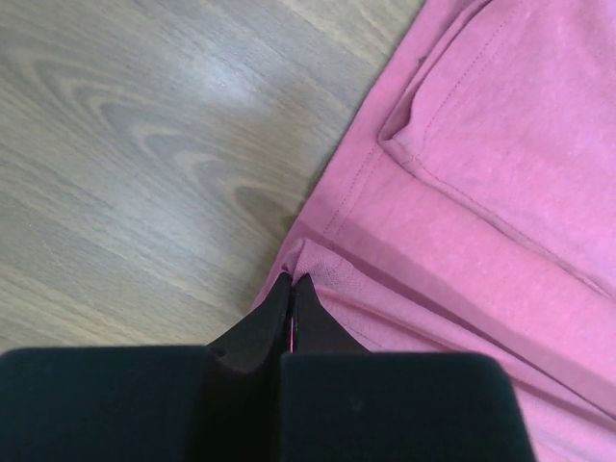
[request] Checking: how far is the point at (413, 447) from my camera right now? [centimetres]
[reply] Approx. 2.9 cm.
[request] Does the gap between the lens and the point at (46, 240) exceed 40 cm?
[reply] No.
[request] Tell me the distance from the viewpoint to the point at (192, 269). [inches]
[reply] Approx. 7.4 in.
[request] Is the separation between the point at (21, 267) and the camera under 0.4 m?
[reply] Yes.
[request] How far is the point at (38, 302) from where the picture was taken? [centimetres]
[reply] Approx. 18.2 cm.
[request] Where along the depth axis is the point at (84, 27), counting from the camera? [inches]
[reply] Approx. 6.0 in.
